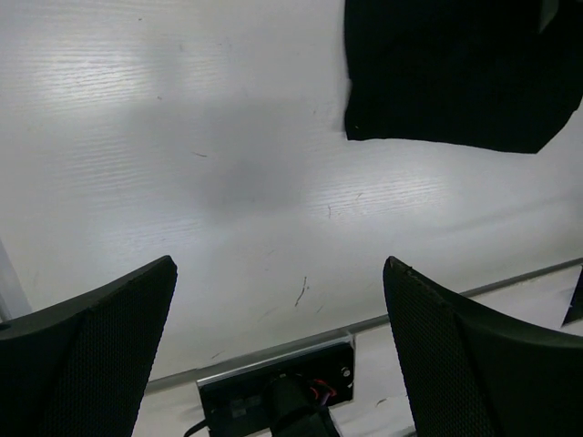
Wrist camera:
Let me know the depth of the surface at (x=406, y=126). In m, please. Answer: It's 0.376m away.
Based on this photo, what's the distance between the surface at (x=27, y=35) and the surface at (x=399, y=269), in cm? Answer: 30.2cm
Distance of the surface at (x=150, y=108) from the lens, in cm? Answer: Approximately 29.8cm.
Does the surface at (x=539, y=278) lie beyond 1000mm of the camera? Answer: no
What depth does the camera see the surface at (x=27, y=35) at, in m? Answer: 0.255m.
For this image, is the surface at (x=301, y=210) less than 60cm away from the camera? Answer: yes
